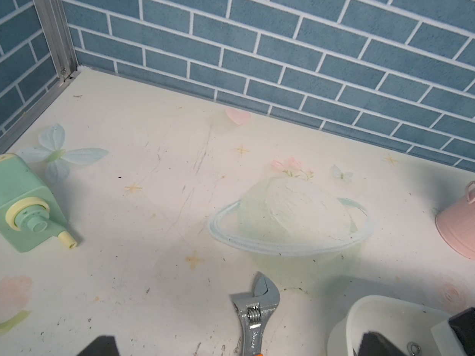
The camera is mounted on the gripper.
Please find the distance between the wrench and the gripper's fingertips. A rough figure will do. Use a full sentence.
The gap from the gripper tips to the wrench is around 0.22 metres.

